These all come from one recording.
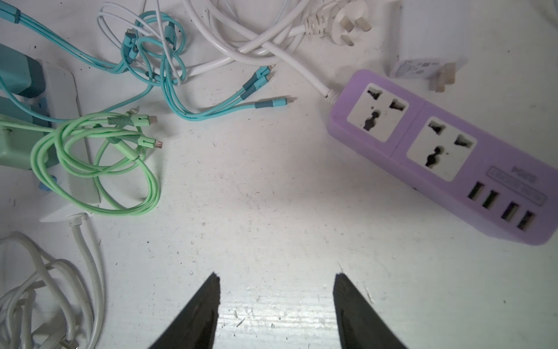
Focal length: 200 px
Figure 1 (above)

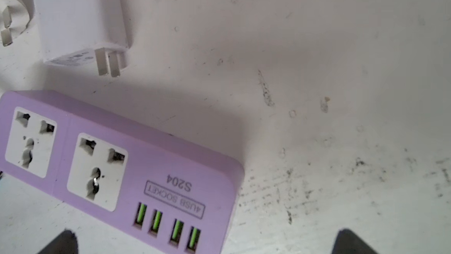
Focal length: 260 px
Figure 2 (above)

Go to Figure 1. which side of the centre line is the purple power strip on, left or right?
Right
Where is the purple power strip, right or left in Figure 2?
Left
